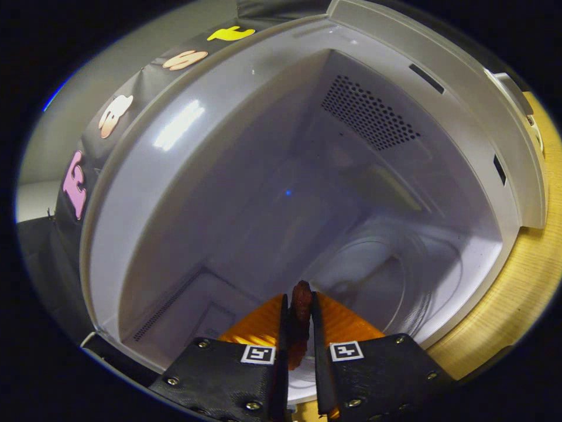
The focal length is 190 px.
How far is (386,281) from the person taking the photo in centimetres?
15.1

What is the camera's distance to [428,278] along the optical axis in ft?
0.367

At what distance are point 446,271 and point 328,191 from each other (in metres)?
0.196

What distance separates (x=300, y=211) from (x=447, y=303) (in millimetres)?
222

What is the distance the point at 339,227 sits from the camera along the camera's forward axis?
27.5cm

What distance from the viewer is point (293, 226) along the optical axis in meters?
0.274

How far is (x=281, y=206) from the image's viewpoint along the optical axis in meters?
0.268

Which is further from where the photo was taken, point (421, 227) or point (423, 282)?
point (421, 227)

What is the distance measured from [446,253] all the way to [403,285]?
5.0 centimetres

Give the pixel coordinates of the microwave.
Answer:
[110, 193]

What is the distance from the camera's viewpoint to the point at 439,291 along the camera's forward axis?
9.3 centimetres

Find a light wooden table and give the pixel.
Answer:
(525, 287)

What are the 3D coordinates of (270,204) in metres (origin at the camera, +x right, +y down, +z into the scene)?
(-0.015, -0.010, 0.266)

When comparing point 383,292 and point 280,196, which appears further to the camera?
point 280,196

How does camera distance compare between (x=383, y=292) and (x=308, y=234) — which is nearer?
(x=383, y=292)

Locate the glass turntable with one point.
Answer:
[414, 264]

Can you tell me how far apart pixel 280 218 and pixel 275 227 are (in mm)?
16

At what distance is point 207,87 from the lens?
0.068 meters

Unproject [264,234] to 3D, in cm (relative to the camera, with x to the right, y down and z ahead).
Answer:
(-2.4, 3.9, 27.3)

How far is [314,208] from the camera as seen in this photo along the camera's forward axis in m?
0.271
